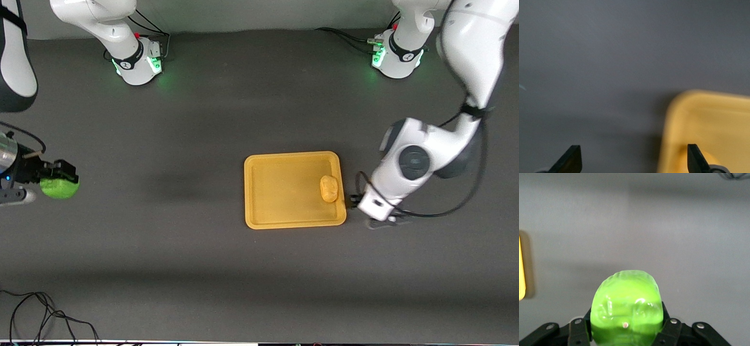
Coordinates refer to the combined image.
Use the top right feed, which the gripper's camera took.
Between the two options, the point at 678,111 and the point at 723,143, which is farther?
the point at 723,143

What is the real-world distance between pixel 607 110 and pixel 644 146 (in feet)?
0.25

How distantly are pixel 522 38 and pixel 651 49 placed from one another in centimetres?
17.3

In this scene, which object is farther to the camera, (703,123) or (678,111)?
(703,123)

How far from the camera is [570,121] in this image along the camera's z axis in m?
0.27

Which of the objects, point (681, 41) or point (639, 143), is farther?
point (639, 143)

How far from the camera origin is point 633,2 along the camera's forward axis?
238mm

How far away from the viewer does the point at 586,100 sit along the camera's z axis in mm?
260

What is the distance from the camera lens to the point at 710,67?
24.3cm

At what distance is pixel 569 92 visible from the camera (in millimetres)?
259

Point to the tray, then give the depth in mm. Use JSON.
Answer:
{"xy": [729, 128], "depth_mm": 250}

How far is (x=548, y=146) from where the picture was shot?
273 millimetres

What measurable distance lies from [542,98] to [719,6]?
272mm

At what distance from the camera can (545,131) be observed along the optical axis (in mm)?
270

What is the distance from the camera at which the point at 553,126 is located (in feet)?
0.88

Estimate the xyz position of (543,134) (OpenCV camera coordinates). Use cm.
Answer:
(-13.2, 7.0, 27.1)

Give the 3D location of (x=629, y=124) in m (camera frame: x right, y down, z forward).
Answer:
(-0.007, 0.054, 0.261)

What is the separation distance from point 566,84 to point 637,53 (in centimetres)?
10.8
